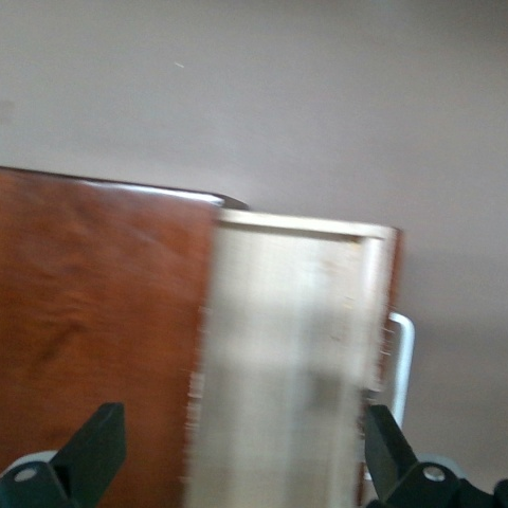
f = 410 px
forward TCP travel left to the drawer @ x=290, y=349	9.7 inches
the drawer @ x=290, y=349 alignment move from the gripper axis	Right by 1.1 inches, down by 2.0 inches
